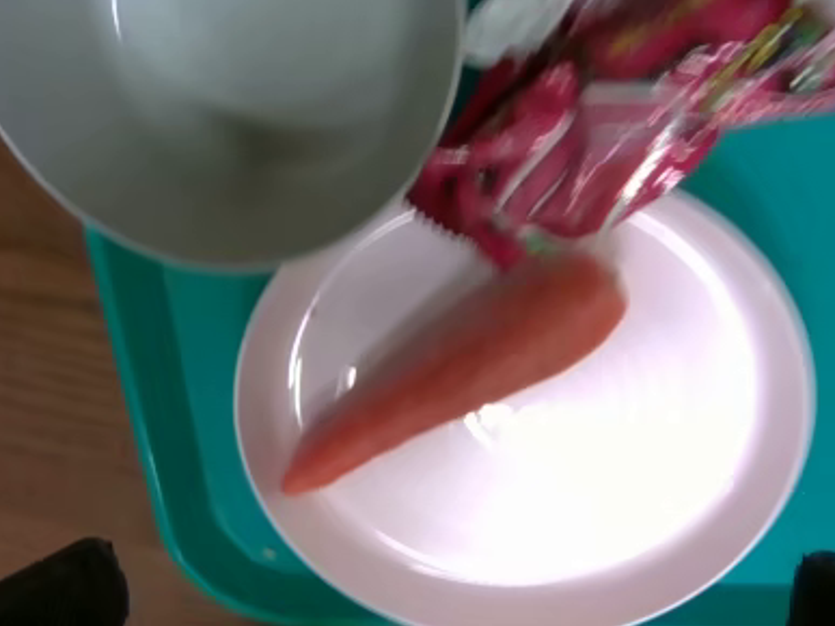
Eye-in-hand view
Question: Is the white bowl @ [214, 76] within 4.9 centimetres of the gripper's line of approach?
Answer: No.

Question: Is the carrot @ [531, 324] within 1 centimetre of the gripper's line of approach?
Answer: No.

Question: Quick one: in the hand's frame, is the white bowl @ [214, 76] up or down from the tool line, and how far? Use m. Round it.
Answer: 0.05 metres up.

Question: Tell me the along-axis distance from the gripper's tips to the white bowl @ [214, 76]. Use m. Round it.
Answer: Approximately 0.14 metres.

